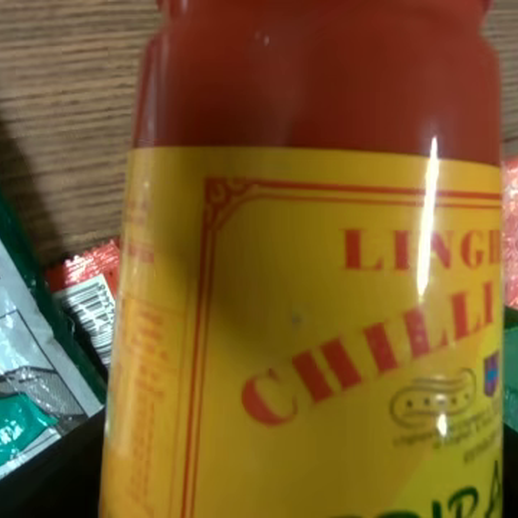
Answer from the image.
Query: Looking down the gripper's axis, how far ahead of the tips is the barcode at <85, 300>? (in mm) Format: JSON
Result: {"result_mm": 51}
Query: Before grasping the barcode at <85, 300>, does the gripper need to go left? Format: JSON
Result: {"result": true}
